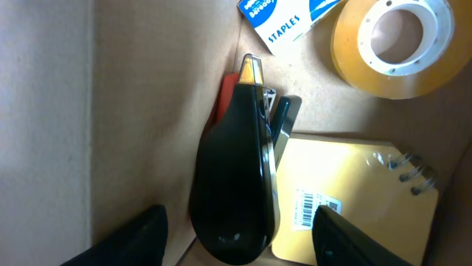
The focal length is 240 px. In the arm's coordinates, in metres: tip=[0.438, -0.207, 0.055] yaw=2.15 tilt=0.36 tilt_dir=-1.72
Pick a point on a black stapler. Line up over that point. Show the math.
Black stapler: at (232, 177)
Spot straight below the gripper: (243, 202)
Gap right in the picture ≈ -0.006 m
Gap up in the picture ≈ 0.010 m
Picture right, in the arm's axes = (cos(yaw), sin(yaw)) = (cos(2.15), sin(2.15)) = (-0.547, 0.837)
Picture up, in the arm's axes = (-sin(yaw), cos(yaw)) = (-0.837, -0.547)
Move = gap right * picture right + gap up * picture up = -0.006 * (-0.547, 0.837) + 0.010 * (-0.837, -0.547) = (-0.005, -0.010) m
Target = tip + move = (0.438, -0.207) + (-0.005, -0.010) = (0.433, -0.217) m
Length of the move = sqrt((-0.005)^2 + (-0.010)^2) = 0.011 m
Lined up already (within 0.02 m)? 0.011 < 0.02, so yes
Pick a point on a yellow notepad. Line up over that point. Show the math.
Yellow notepad: at (354, 193)
Spot straight below the gripper: (243, 202)
Gap right in the picture ≈ 0.052 m
Gap up in the picture ≈ -0.005 m (measured in the arm's xy plane; from this camera angle, the point appears above the landing spot)
Picture right, in the arm's axes = (cos(yaw), sin(yaw)) = (cos(2.15), sin(2.15)) = (-0.547, 0.837)
Picture up, in the arm's axes = (-sin(yaw), cos(yaw)) = (-0.837, -0.547)
Move = gap right * picture right + gap up * picture up = 0.052 * (-0.547, 0.837) + (-0.005) * (-0.837, -0.547) = (-0.024, 0.046) m
Target = tip + move = (0.438, -0.207) + (-0.024, 0.046) = (0.414, -0.161) m
Length of the move = sqrt((-0.024)^2 + 0.046^2) = 0.052 m
Lined up already (within 0.02 m)? 0.052 >= 0.02, so no
